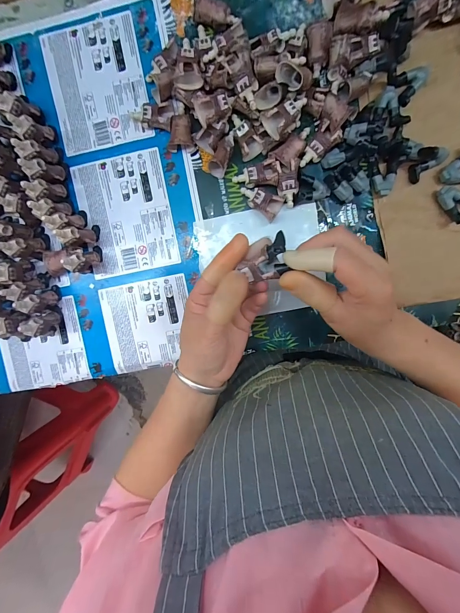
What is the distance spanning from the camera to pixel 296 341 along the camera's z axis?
0.338 metres

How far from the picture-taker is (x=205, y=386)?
0.937 ft

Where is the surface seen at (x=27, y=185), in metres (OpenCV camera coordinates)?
(-0.204, -0.123, 0.290)

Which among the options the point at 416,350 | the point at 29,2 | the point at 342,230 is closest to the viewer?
the point at 342,230

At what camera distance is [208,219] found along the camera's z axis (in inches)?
13.26

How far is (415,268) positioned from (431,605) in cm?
28.3

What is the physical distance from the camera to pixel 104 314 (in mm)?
354

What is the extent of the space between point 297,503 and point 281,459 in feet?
0.089

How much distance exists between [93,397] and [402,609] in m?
1.096

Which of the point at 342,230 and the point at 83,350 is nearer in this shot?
the point at 342,230

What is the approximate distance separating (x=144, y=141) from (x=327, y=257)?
25.9 centimetres

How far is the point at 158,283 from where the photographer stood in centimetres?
34.6

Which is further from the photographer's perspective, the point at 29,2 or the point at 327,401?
the point at 29,2

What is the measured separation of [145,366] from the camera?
0.360 m

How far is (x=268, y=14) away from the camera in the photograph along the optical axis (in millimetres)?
312

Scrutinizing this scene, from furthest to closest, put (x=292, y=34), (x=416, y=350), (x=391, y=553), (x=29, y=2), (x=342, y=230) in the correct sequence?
1. (x=29, y=2)
2. (x=292, y=34)
3. (x=416, y=350)
4. (x=342, y=230)
5. (x=391, y=553)

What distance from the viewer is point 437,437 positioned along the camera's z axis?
186mm

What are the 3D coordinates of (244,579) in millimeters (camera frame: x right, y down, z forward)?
(8, 145, 152)

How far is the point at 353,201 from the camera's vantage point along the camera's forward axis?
0.326 meters

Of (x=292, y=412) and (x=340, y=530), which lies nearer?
(x=340, y=530)

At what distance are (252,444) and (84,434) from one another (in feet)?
3.252

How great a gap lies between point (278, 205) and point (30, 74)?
322 mm

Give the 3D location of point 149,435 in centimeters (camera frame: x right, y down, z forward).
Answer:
(-8.7, 13.8, 30.8)
